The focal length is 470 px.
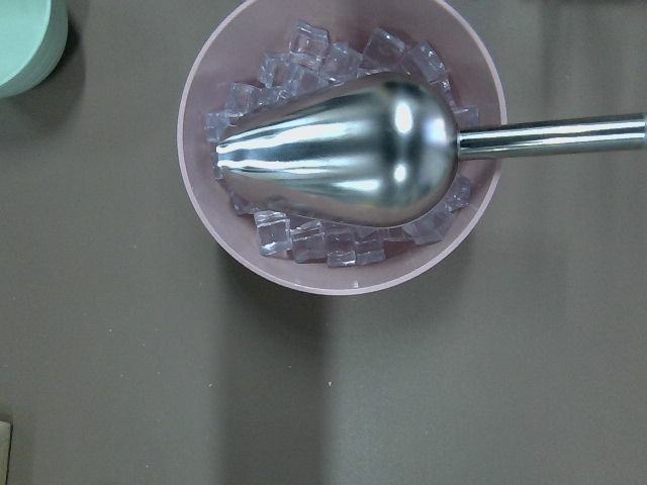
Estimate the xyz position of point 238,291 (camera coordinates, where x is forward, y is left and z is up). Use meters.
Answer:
(0.385, 0.071, -0.042)

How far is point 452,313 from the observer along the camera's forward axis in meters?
0.367

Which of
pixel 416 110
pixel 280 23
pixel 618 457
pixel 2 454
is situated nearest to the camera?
pixel 416 110

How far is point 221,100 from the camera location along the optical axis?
321mm

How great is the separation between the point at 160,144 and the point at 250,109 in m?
0.116

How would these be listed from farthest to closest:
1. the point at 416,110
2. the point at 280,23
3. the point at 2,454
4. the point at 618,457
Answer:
the point at 2,454, the point at 618,457, the point at 280,23, the point at 416,110

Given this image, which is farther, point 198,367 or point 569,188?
point 198,367

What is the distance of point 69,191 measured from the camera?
40.1 centimetres

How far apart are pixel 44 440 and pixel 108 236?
0.182 meters

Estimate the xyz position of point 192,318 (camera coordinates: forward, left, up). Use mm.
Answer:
(388, 110, -65)

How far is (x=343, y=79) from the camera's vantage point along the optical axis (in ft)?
1.055

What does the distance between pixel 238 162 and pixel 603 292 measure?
288 millimetres

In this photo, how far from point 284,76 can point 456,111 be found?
0.394 ft

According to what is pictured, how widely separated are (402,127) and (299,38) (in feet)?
0.381

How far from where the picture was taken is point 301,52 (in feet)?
1.068

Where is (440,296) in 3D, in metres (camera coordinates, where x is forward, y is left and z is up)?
(0.369, -0.091, -0.044)

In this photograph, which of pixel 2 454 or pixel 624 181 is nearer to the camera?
pixel 624 181

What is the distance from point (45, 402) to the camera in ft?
1.305

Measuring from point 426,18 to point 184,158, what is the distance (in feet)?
0.579

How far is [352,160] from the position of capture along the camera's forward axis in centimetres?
26.9

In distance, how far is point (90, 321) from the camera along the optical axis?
396 mm

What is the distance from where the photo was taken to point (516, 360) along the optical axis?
0.361 metres

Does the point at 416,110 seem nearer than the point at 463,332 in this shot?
Yes
